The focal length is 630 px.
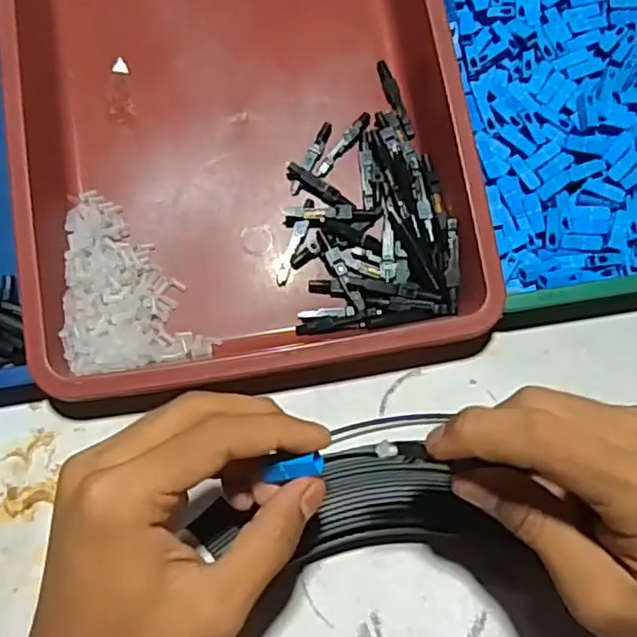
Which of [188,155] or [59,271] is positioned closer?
[59,271]

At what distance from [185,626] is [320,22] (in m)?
0.380

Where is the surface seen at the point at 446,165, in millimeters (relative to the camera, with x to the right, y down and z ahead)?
(77, -94, 381)

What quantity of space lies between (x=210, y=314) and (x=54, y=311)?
3.63 inches

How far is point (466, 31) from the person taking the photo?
0.409 metres

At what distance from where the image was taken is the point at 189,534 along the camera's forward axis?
28.8 cm

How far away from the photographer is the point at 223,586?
21.7 cm

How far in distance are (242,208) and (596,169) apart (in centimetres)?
22.6

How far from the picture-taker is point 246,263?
40.0 cm

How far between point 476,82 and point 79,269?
0.280m

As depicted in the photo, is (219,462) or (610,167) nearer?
(219,462)

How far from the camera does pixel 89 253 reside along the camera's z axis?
15.00 inches

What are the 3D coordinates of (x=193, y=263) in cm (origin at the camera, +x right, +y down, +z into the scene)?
(-8.1, -3.6, 39.9)

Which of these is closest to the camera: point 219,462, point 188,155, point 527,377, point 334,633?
point 219,462

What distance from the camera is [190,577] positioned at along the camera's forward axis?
0.215m

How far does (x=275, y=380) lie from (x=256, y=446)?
14.0 cm

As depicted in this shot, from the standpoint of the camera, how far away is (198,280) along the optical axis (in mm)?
397

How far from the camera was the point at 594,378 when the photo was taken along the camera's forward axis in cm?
37.3

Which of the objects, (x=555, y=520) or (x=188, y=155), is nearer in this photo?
(x=555, y=520)

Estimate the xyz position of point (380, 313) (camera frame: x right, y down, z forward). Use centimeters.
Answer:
(3.7, -0.4, 38.0)

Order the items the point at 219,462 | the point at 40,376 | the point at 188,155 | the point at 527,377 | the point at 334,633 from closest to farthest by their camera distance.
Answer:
the point at 219,462
the point at 334,633
the point at 40,376
the point at 527,377
the point at 188,155

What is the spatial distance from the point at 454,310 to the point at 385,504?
130 millimetres

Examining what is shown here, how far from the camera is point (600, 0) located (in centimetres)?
42.2
